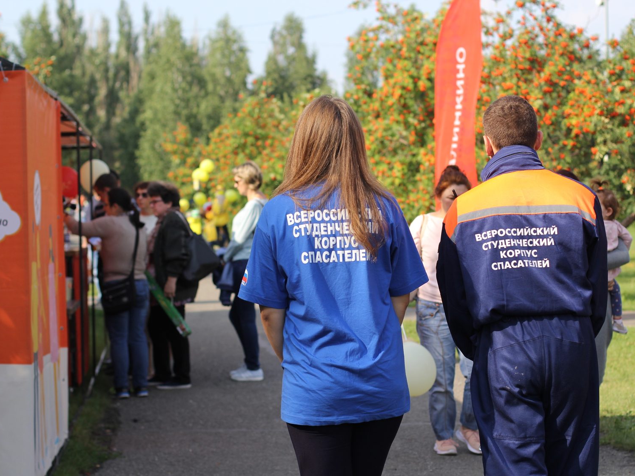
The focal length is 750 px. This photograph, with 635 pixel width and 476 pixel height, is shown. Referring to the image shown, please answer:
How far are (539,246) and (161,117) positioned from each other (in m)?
44.4

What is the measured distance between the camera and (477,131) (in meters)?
11.4

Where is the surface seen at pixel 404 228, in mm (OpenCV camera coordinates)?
(304, -35, 2600)

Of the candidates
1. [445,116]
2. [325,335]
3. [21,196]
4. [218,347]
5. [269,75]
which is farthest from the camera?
[269,75]

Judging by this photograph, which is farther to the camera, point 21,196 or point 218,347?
point 218,347

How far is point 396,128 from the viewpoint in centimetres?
1227

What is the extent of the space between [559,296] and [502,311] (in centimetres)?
20

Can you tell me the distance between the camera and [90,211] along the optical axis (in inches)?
349

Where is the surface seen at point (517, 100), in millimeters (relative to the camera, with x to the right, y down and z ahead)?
(770, -527, 2854)

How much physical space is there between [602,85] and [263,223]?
9.52 metres

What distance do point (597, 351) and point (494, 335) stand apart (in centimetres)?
227

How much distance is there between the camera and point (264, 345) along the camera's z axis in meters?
9.49

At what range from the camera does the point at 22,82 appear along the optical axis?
13.4 feet

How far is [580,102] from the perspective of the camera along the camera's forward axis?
10380 millimetres

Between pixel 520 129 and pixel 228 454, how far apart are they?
3.37m

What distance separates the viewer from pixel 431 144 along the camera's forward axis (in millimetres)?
12082

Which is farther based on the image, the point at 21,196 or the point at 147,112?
the point at 147,112

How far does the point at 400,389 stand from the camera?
2491 mm

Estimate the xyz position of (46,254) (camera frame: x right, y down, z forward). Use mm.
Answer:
(-1645, 102, 4562)

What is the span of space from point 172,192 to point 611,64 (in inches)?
277

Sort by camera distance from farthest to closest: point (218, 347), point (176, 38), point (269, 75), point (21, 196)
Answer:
point (269, 75) > point (176, 38) > point (218, 347) > point (21, 196)

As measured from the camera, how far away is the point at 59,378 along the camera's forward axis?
4.90 m

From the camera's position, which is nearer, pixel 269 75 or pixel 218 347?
pixel 218 347
